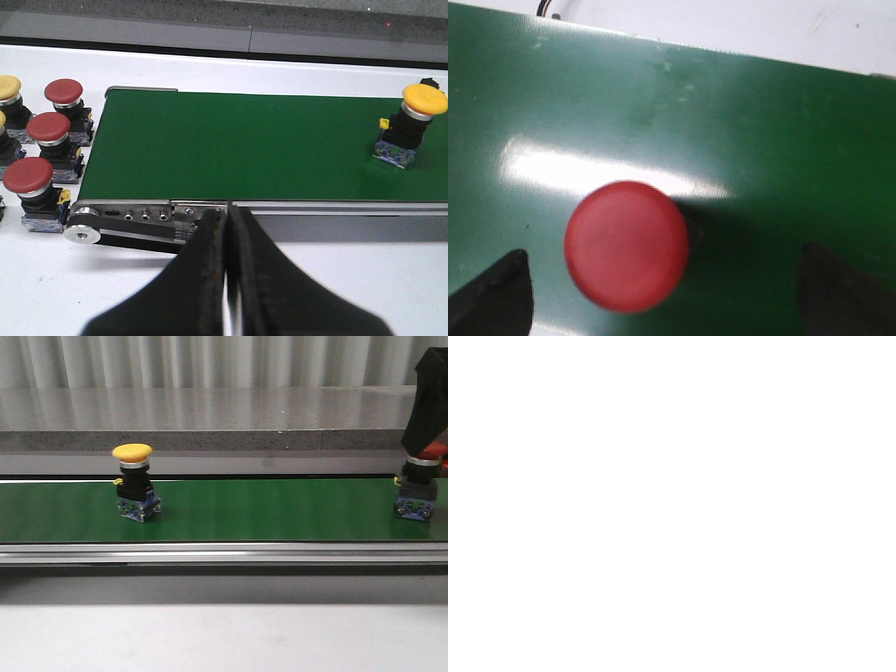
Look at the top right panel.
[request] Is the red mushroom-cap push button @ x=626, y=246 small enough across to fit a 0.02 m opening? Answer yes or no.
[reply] No
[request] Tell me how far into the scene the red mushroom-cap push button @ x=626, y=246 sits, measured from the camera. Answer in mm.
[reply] 119
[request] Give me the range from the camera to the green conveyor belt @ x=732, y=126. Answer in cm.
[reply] 19.8
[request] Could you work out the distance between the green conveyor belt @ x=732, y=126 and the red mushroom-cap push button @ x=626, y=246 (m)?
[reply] 0.100
